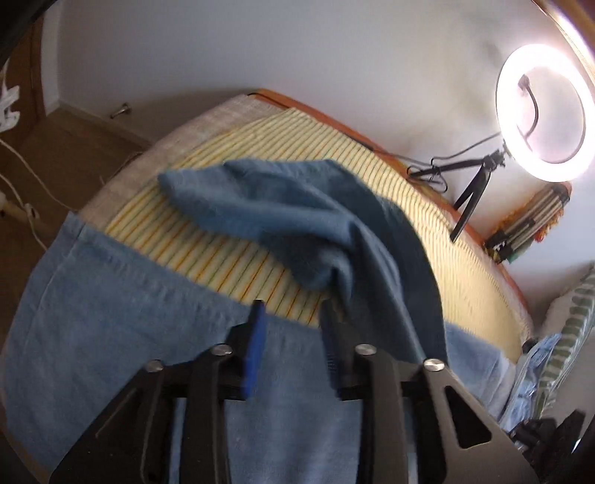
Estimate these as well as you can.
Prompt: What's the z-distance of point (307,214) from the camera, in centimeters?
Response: 17.8 cm from the camera.

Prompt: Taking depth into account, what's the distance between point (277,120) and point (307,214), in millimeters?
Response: That's roughly 209 mm.

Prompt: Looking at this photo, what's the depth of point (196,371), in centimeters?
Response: About 6.3 cm.

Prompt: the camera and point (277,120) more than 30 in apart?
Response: no

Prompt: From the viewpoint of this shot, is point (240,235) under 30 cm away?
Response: yes

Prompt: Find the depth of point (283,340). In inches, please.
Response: 6.1 in or so.

